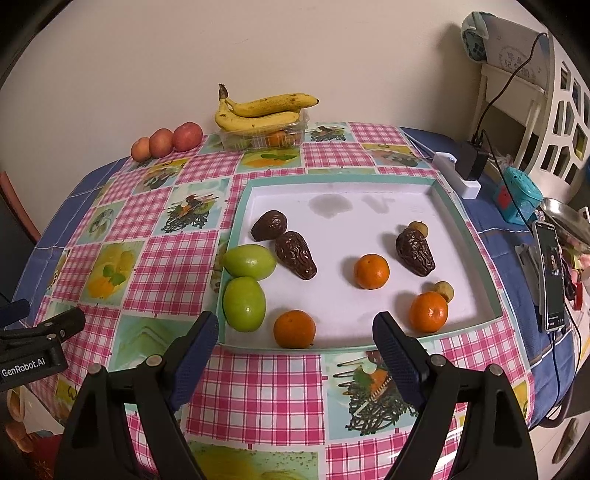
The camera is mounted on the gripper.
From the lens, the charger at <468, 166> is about 11.1in away.
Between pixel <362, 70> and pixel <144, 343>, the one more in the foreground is pixel <144, 343>.
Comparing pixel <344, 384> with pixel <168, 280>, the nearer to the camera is pixel <344, 384>.
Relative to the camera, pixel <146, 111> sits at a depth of 17.6in.
